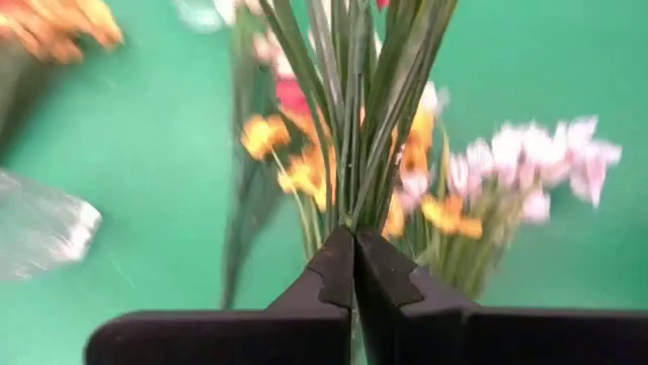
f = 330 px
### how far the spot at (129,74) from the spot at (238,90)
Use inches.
~4.6 inches

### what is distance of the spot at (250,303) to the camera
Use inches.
~9.4 inches

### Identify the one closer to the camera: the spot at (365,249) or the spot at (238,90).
the spot at (365,249)

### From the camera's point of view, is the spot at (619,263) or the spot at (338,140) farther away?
the spot at (619,263)

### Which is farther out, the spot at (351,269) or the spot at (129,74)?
the spot at (129,74)

